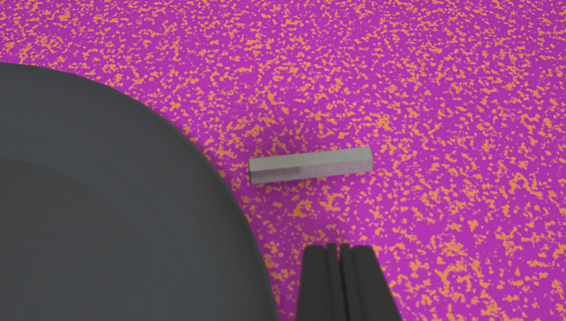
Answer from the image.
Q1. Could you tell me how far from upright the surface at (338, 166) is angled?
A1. 30°

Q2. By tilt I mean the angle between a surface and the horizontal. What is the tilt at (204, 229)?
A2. 31°

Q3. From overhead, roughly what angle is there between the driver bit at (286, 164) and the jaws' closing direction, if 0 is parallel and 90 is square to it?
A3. 7°

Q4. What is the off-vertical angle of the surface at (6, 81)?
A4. 50°

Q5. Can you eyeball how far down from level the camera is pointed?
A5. 58°

